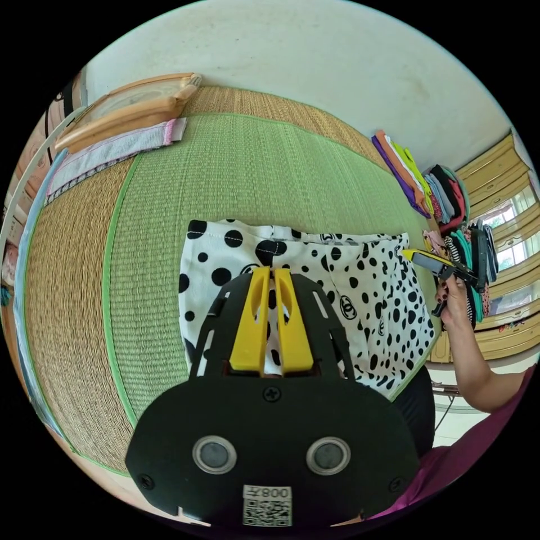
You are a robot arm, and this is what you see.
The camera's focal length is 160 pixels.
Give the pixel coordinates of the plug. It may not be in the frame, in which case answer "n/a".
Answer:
n/a
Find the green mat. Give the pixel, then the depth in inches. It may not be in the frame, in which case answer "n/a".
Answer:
[236, 174], 12.8 inches
